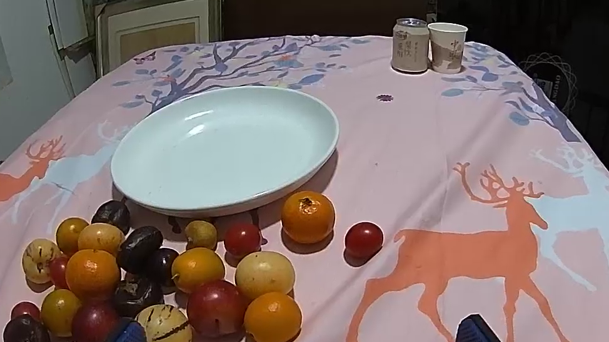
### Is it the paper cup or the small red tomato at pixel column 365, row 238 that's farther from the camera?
paper cup

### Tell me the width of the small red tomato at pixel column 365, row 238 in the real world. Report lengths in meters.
0.030

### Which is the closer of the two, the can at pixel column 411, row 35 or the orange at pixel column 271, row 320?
orange

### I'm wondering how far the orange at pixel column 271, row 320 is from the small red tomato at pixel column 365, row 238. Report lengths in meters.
0.103

